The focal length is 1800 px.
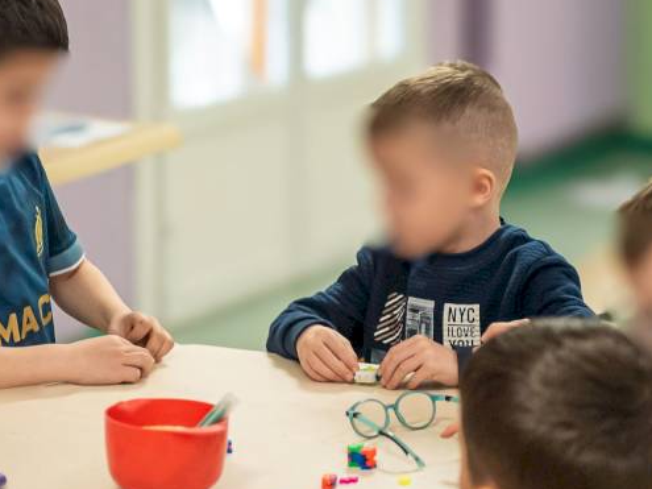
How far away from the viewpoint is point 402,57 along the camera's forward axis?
5202 mm

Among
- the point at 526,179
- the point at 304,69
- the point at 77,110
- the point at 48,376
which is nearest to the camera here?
the point at 48,376

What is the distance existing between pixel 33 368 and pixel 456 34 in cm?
390

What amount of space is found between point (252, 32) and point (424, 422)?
2903 millimetres

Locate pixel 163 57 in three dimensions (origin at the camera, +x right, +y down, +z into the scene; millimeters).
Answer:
(-377, -435, 4189)

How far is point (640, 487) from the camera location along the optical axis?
123 centimetres

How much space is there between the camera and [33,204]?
78.7 inches

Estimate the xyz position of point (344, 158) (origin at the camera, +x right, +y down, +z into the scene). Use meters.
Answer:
(0.05, -0.23, 4.91)

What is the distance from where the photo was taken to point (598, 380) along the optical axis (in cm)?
122

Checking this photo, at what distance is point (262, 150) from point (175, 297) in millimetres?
491

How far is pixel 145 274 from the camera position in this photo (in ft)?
13.9

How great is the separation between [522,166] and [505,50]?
0.44 metres

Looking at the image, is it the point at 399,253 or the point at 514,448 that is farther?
the point at 399,253

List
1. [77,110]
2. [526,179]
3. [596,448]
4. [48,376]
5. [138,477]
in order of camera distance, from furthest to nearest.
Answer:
[526,179] → [77,110] → [48,376] → [138,477] → [596,448]

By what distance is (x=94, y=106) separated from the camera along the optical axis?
3.97 metres

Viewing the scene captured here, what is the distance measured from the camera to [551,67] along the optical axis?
5.94m

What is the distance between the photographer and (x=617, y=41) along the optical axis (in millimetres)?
6404

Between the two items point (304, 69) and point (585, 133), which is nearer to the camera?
point (304, 69)

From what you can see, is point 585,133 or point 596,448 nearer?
point 596,448

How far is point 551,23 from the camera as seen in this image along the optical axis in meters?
5.90

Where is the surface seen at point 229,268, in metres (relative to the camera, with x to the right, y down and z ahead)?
(-0.24, 0.06, 4.47)

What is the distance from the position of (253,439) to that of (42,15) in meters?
0.50

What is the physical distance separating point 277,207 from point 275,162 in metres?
0.12
